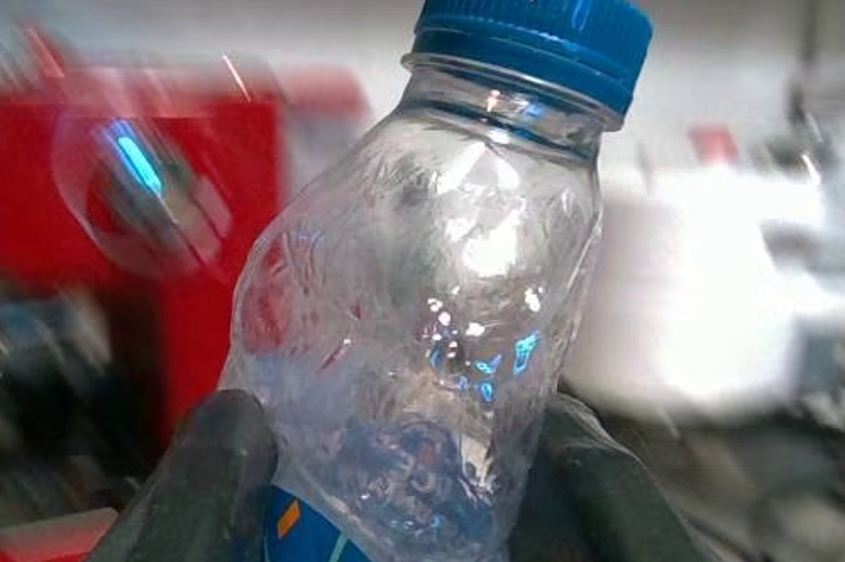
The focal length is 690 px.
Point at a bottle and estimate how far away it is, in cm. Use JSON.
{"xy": [410, 297], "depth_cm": 8.4}
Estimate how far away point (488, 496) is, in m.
0.086
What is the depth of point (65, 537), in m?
0.369
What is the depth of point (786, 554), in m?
0.382
